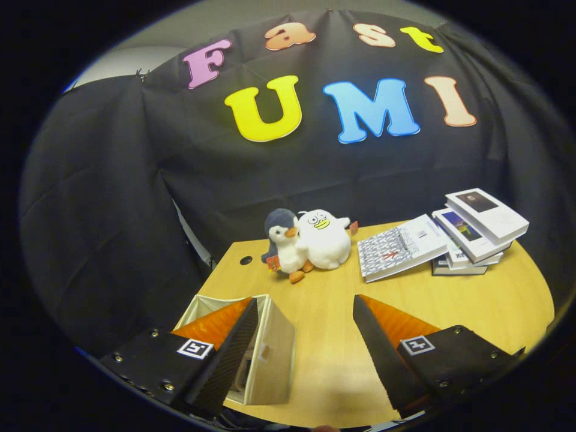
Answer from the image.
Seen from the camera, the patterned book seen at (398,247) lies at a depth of 0.479 m.
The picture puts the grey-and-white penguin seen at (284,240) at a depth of 0.545 m.
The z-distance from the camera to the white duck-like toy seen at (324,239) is 0.545 m.
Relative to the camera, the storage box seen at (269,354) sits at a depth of 0.260 m.
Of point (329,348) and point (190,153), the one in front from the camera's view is point (329,348).
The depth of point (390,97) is 0.580 m.
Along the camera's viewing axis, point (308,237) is 0.555 m out.
